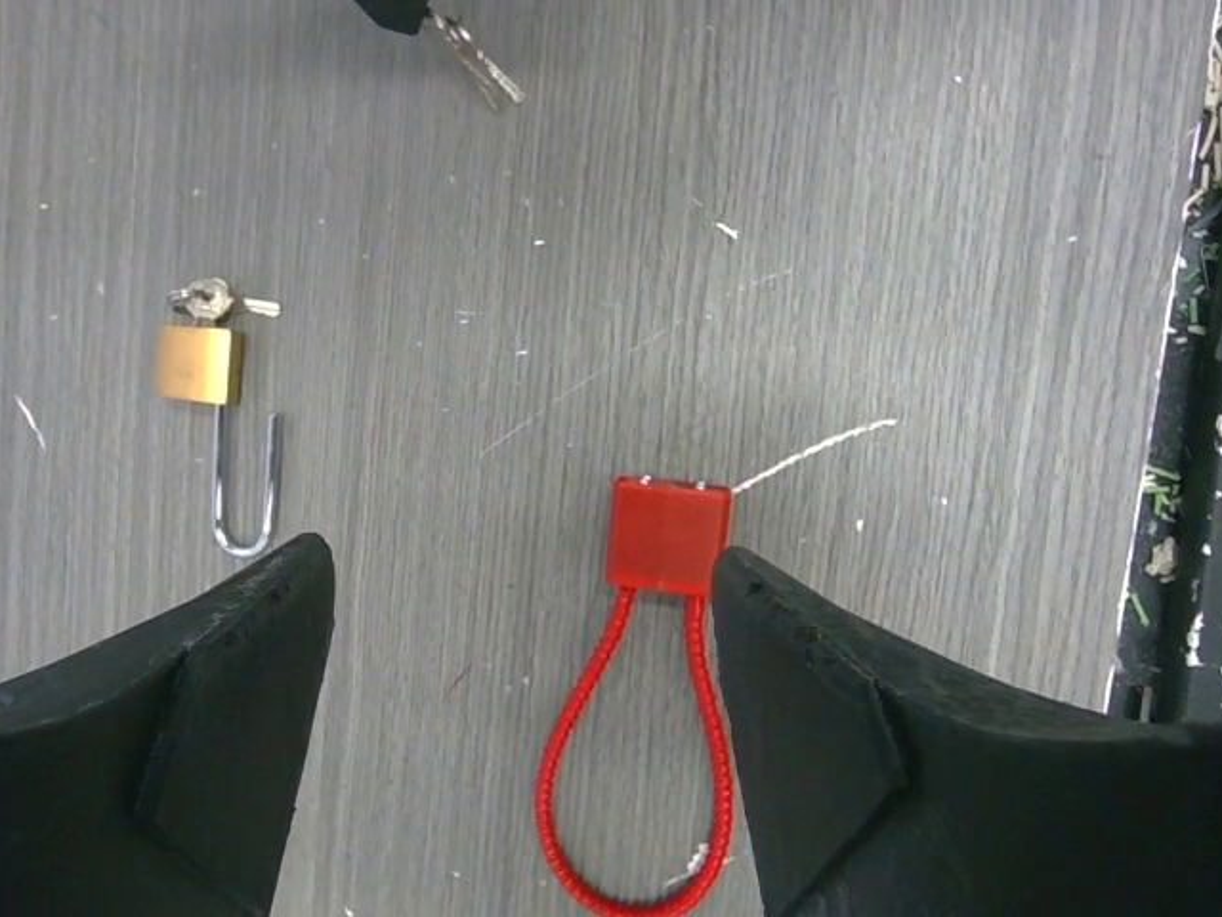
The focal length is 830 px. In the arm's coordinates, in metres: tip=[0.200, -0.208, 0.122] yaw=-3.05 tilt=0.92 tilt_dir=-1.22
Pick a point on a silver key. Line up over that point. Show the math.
Silver key: pixel (470, 60)
Spot straight below the gripper: (620, 528)
Offset right in the image: about -0.051 m
Offset up in the image: about 0.147 m
Image right, in the arm's axes = (cos(yaw), sin(yaw)) = (cos(-3.05), sin(-3.05)) = (-0.996, -0.091)
Image up, in the arm's axes = (-sin(yaw), cos(yaw)) = (0.091, -0.996)
Move = offset right * image right + offset up * image up = -0.051 * (-0.996, -0.091) + 0.147 * (0.091, -0.996) = (0.064, -0.142) m
New position = tip + move = (0.200, -0.208) + (0.064, -0.142) = (0.264, -0.350) m
Length of the move = sqrt(0.064^2 + (-0.142)^2) = 0.156 m
Lined up before the move (within 0.02 m)? 0.156 >= 0.02, so no
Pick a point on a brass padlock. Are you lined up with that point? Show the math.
Brass padlock: pixel (197, 363)
Spot straight below the gripper: (620, 528)
Offset right in the image: about -0.148 m
Offset up in the image: about 0.052 m
Image right, in the arm's axes = (cos(yaw), sin(yaw)) = (cos(-3.05), sin(-3.05)) = (-0.996, -0.091)
Image up, in the arm's axes = (-sin(yaw), cos(yaw)) = (0.091, -0.996)
Move = offset right * image right + offset up * image up = -0.148 * (-0.996, -0.091) + 0.052 * (0.091, -0.996) = (0.152, -0.038) m
New position = tip + move = (0.200, -0.208) + (0.152, -0.038) = (0.352, -0.246) m
Length of the move = sqrt(0.152^2 + (-0.038)^2) = 0.157 m
Lined up (within 0.02 m)? 0.157 >= 0.02, so no
